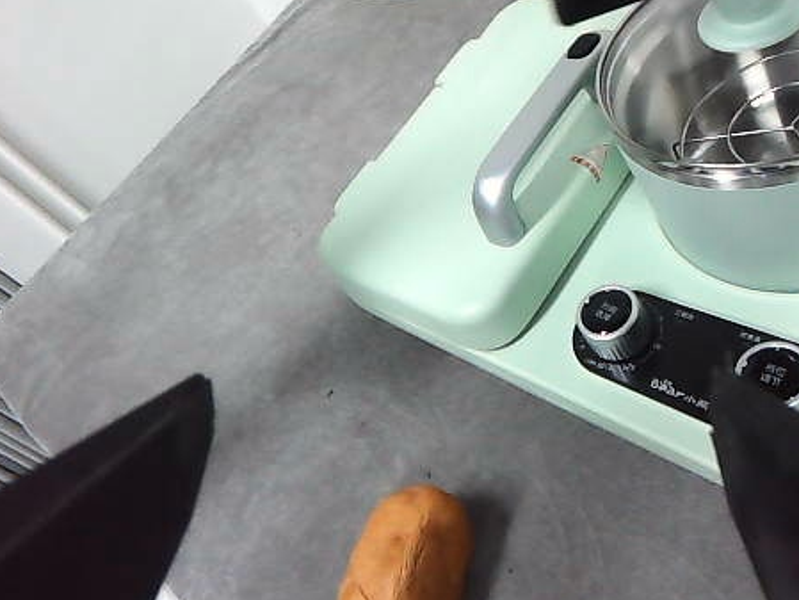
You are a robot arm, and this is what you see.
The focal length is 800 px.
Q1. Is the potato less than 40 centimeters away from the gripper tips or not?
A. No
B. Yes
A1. B. Yes

